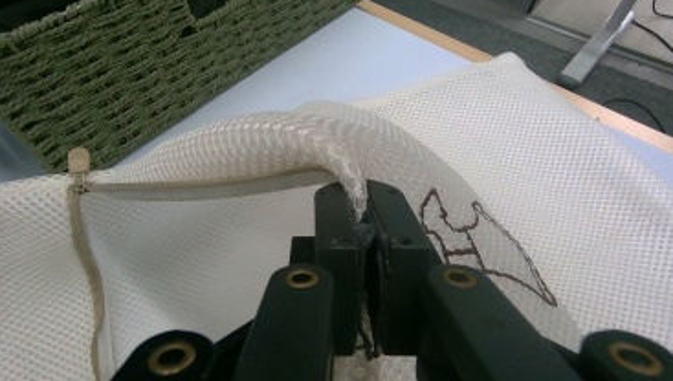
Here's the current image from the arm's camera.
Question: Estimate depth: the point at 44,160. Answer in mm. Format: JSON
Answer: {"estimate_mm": 271}

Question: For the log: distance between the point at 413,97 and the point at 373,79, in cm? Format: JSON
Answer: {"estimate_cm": 4.7}

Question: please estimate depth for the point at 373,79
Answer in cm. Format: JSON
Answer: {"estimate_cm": 37.8}

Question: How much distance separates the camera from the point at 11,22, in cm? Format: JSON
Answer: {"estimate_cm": 24.9}

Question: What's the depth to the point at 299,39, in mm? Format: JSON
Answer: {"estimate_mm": 403}

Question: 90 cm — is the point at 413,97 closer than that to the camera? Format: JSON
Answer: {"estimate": true}

